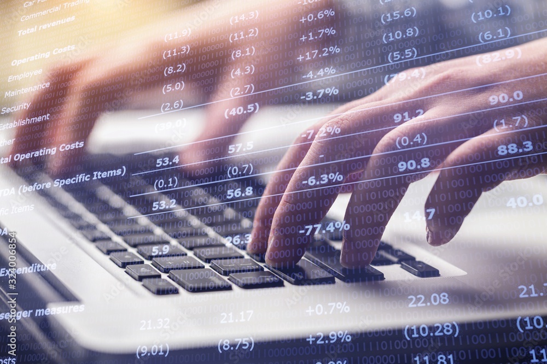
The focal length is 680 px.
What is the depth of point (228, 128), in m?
0.328
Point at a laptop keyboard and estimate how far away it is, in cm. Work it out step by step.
Pixel: (206, 239)
Edge pixels: (50, 203), (438, 274)
Apparent span = sqrt((438 - 50)^2 + (274 - 203)^2) = 394 px
Real span ≈ 18.2 cm
Distance = focal length * real span / apparent span = 680 * 18.2 / 394 = 31.4 cm
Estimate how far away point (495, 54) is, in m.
0.283
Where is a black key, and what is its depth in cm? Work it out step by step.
Pixel: (339, 270)
Edge pixels: (306, 252), (384, 279)
Apparent span = sqrt((384 - 306)^2 + (279 - 252)^2) = 83 px
Real span ≈ 3.5 cm
Distance = focal length * real span / apparent span = 680 * 3.5 / 83 = 28.7 cm
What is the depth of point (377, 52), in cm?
31.0
